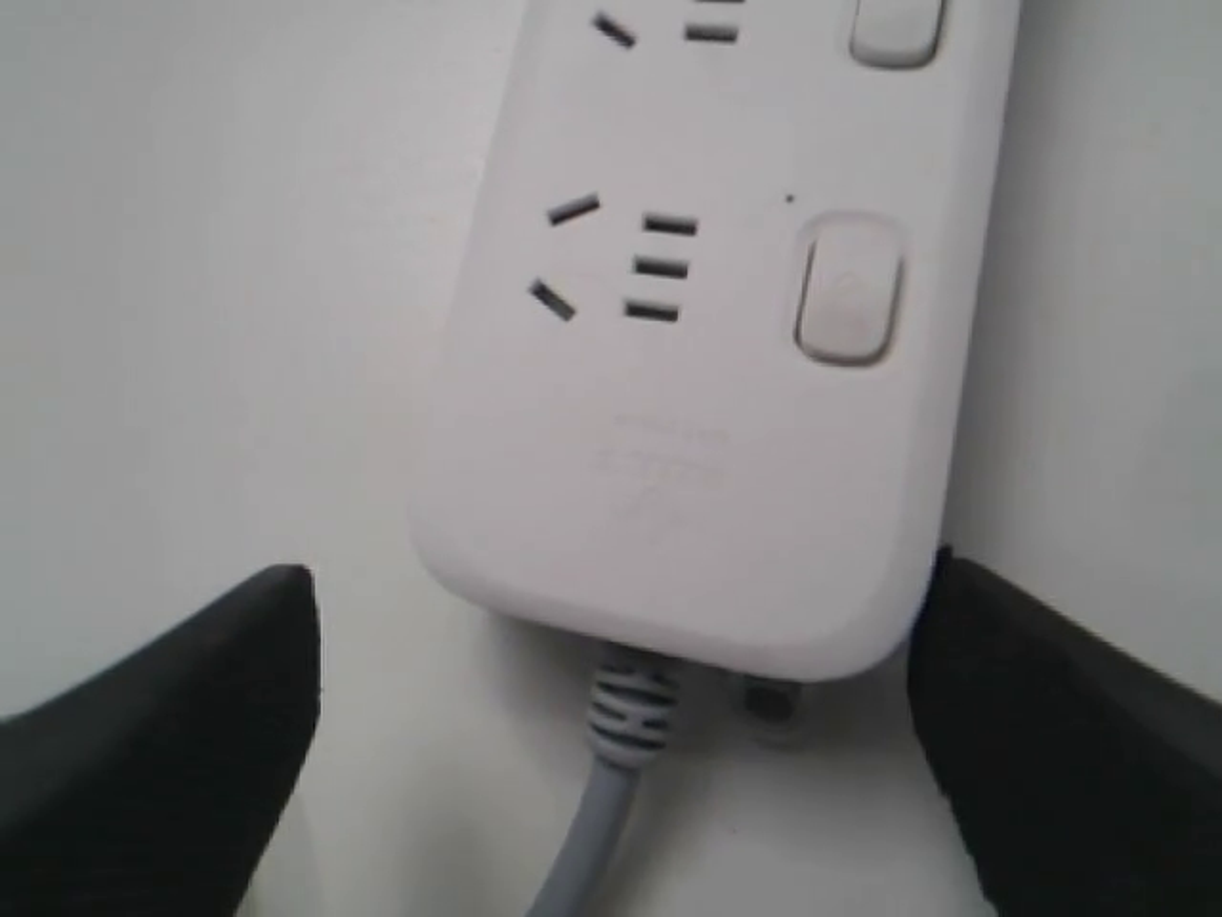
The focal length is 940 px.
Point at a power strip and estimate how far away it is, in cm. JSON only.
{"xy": [690, 438], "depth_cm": 11.1}
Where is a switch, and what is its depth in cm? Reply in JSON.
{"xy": [850, 295], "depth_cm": 11.2}
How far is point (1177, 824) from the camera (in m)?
0.07
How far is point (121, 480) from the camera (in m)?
0.17
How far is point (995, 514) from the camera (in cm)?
14.3
